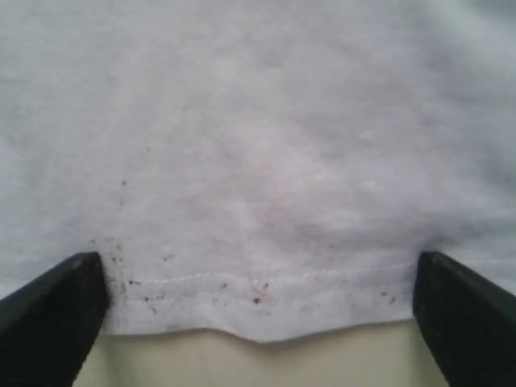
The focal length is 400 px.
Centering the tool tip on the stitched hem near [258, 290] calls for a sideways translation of 0.1 centimetres left.
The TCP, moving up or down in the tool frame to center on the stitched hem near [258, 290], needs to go 0.5 centimetres down.
